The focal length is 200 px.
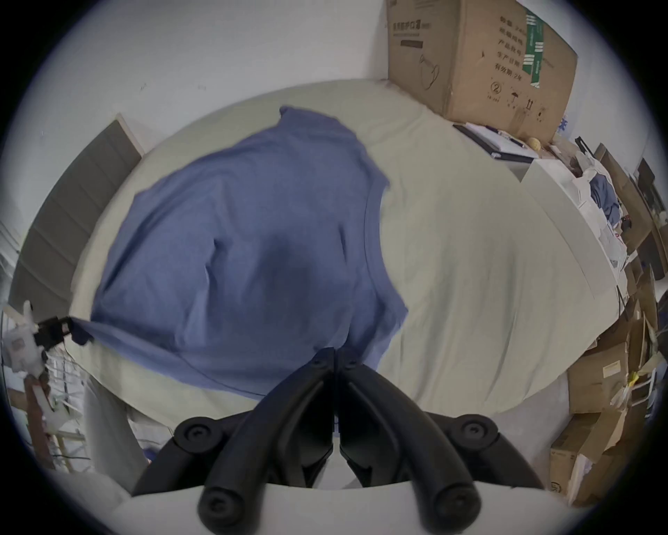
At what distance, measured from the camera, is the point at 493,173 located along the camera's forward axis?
0.265m

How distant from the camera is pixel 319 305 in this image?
190 millimetres

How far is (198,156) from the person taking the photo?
40.0 cm

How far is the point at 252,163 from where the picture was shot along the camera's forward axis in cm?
30.8

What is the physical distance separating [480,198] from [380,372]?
282 mm

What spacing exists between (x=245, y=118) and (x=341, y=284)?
0.653 meters

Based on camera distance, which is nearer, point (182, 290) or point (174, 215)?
point (182, 290)

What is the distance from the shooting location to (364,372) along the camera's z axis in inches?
3.05

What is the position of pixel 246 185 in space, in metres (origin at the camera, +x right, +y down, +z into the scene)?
(-0.140, -0.133, 0.283)

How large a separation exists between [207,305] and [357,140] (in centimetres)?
35.7

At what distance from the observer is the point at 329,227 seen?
0.758 ft

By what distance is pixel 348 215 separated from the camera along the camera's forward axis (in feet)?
0.780

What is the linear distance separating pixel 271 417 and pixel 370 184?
277mm

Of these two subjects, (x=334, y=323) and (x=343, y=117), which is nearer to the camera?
(x=334, y=323)

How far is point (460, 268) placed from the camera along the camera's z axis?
0.633 ft

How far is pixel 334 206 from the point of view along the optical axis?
0.807 ft

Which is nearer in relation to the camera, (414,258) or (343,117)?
(414,258)

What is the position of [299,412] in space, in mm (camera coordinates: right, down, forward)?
(-12, 49, 56)

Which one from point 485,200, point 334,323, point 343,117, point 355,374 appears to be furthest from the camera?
point 343,117

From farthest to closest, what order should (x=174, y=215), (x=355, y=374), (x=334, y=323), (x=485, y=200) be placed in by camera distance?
(x=174, y=215) → (x=485, y=200) → (x=334, y=323) → (x=355, y=374)

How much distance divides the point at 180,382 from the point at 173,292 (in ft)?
0.400

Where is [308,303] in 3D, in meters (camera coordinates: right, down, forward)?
(-0.025, 0.035, 0.192)

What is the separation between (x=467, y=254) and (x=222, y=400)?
316mm
